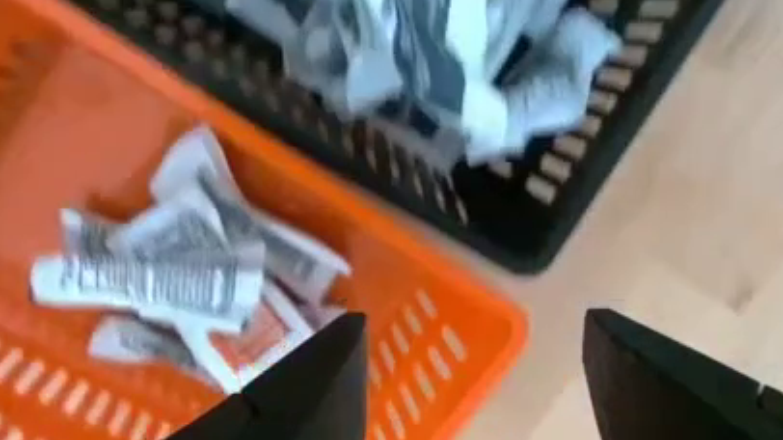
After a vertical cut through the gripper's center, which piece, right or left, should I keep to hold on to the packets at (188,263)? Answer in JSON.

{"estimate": "left"}

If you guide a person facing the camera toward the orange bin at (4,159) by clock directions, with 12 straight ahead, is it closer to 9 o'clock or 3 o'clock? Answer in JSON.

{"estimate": "3 o'clock"}

